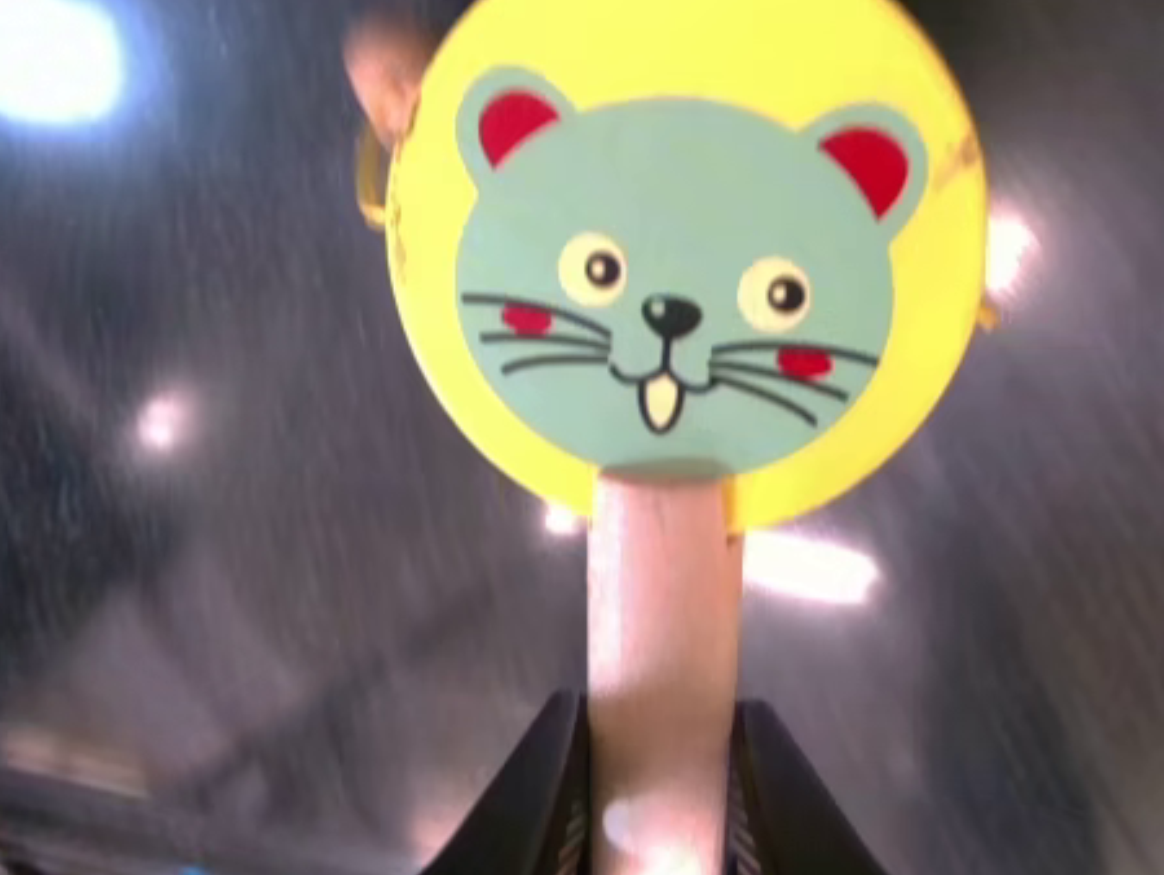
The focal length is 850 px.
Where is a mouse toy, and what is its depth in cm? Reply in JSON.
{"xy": [684, 249], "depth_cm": 7.4}
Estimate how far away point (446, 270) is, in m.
0.077
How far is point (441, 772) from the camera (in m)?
0.234
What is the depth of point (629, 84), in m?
0.070
